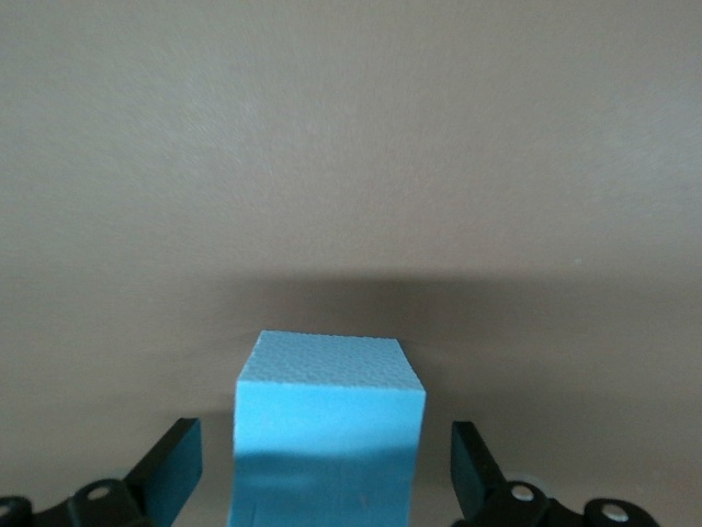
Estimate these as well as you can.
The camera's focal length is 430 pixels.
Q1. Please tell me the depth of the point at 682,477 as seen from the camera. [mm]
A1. 201

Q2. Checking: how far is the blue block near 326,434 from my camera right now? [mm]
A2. 130

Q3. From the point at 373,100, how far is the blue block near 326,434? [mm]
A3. 121

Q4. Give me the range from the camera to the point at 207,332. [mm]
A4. 171

